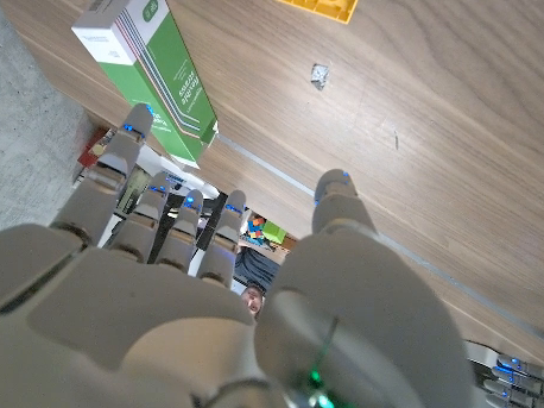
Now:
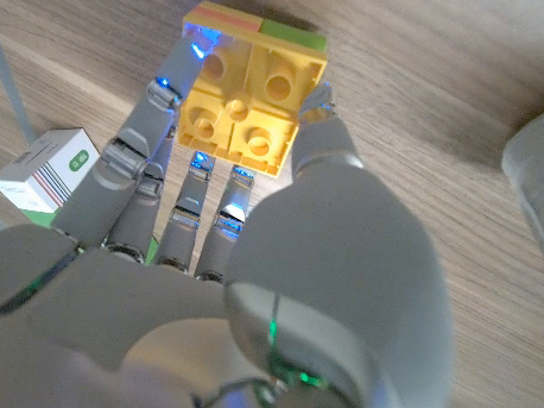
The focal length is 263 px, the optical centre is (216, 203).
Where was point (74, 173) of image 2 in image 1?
[146, 23]
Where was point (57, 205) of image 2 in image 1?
[135, 58]
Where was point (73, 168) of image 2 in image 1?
[145, 18]
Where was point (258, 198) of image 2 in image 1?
[333, 56]
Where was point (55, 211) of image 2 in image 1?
[134, 63]
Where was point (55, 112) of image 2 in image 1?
out of view
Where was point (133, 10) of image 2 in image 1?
out of view
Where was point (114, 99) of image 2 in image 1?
out of view
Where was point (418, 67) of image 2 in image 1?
out of view
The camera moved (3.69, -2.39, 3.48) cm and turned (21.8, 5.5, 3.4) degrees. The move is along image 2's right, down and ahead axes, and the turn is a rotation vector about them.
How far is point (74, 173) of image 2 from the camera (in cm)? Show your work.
In image 1: (146, 23)
Lens distortion: small, but non-square pixels can throw off triangulation
Estimated depth ≈ 25.4 cm
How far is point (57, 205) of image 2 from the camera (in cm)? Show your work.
In image 1: (135, 58)
Lens distortion: small, but non-square pixels can throw off triangulation
Estimated depth ≈ 24.2 cm
